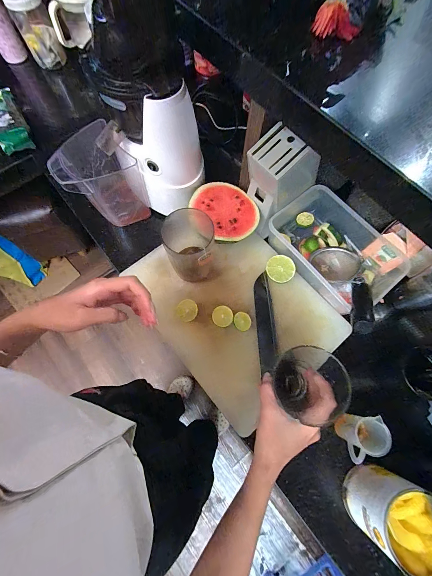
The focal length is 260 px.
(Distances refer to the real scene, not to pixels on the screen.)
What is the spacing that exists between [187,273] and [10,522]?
14.68 inches

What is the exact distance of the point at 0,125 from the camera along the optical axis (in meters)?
0.63

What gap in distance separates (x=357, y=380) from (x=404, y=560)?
25.5 cm

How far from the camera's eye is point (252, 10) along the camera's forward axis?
50.4cm

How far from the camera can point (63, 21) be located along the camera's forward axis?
659mm

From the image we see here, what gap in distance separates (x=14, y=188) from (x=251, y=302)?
816mm

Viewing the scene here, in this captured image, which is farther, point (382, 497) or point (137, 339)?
point (137, 339)

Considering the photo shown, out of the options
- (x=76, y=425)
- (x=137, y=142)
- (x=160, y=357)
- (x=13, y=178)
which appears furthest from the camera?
(x=160, y=357)

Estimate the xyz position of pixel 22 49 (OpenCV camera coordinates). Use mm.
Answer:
(-547, -674, 724)

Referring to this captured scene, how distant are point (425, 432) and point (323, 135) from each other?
1.836 ft

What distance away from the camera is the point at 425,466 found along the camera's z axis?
427 millimetres

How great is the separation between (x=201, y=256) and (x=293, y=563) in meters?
1.37

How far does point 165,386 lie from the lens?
122.2cm

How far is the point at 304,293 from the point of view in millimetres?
534

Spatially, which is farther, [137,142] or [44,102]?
[44,102]

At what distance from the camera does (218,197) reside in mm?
518

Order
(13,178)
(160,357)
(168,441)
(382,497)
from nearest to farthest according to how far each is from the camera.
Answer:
(382,497) → (13,178) → (168,441) → (160,357)

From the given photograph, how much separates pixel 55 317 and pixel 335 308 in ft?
1.60

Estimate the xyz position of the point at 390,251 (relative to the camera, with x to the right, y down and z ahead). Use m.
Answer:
(0.351, -0.073, 0.517)

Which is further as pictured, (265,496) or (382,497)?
(382,497)

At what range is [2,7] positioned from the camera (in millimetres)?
638

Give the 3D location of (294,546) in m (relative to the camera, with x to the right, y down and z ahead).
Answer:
(0.323, 1.071, 1.061)

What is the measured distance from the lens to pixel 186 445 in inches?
43.63
